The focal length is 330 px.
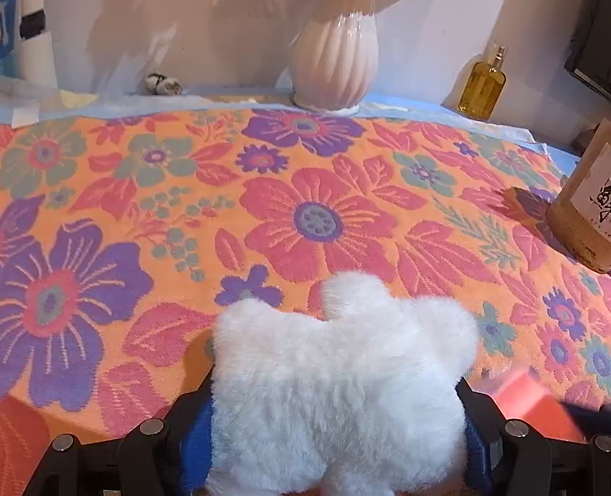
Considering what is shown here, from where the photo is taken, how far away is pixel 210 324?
0.469ft

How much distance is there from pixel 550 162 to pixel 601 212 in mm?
243

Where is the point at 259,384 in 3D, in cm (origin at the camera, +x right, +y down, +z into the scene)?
(-1.4, 3.9, 8.9)

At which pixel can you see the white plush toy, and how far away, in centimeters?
[341, 394], 8.1 centimeters

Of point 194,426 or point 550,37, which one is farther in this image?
point 550,37

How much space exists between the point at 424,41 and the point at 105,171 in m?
0.433

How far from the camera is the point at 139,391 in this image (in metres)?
0.114

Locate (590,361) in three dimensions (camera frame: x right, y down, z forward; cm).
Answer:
(19.0, 7.2, 15.0)

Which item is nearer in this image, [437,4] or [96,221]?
[96,221]

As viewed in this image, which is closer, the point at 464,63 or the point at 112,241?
the point at 112,241

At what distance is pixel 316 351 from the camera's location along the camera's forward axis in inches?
3.71

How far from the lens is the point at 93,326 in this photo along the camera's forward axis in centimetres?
13.0

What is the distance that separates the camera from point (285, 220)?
0.200 m

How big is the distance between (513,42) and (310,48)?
37.6 centimetres

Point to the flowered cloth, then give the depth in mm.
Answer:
(281, 216), 203 mm

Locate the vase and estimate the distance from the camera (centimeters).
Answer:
[334,56], 28.1 centimeters

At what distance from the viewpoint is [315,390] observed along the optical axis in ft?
0.276

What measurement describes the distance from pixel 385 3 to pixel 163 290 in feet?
1.405

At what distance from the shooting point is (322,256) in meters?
0.183

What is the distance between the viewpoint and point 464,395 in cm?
8.4
